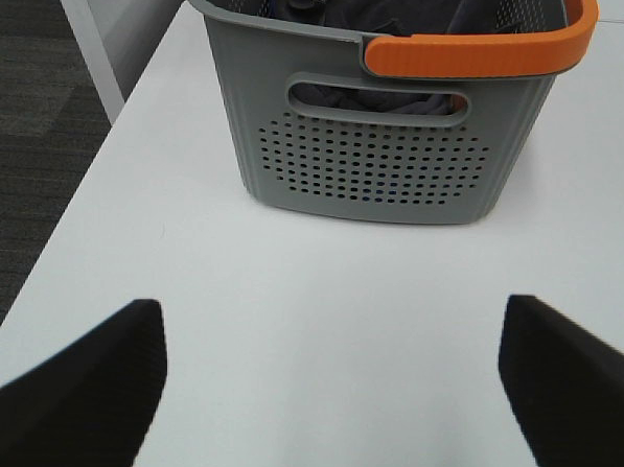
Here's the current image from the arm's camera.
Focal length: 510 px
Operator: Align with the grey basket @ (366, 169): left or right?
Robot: My answer: right.
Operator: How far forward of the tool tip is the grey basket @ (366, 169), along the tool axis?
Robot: Around 27.3 cm to go.
